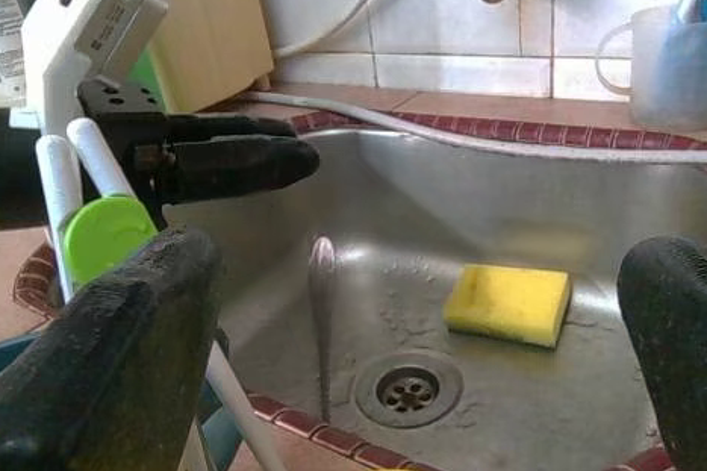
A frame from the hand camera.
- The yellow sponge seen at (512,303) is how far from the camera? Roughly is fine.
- 50 centimeters
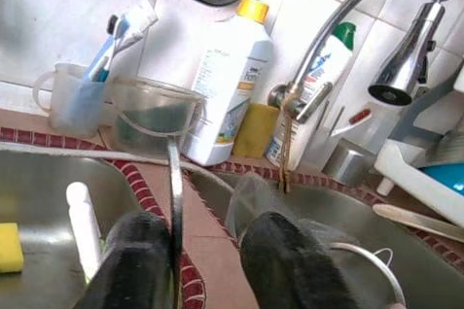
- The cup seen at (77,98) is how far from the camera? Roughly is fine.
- 49 centimeters
